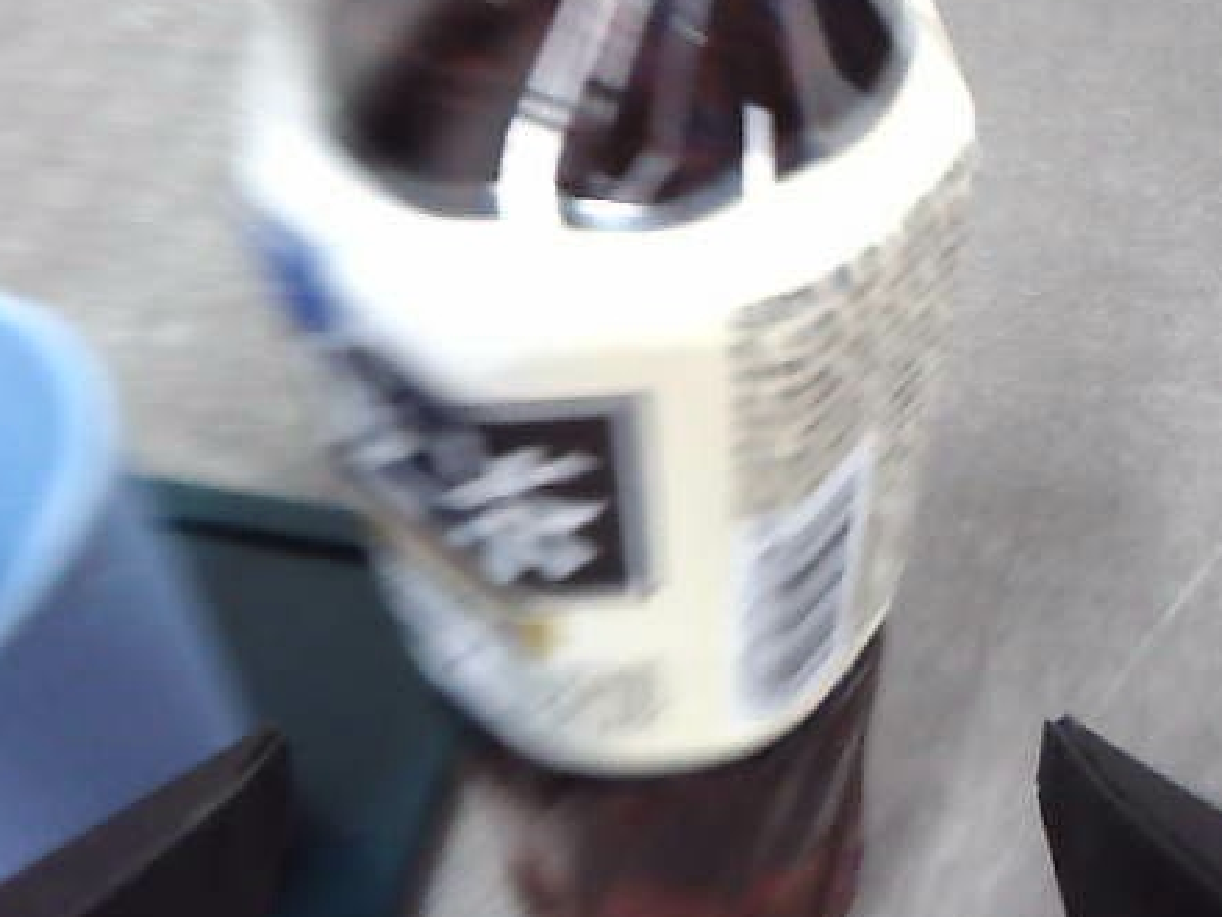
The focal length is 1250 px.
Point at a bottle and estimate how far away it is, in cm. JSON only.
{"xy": [606, 151], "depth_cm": 8.4}
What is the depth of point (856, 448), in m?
0.108
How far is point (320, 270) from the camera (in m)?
0.092
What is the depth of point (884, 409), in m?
0.109
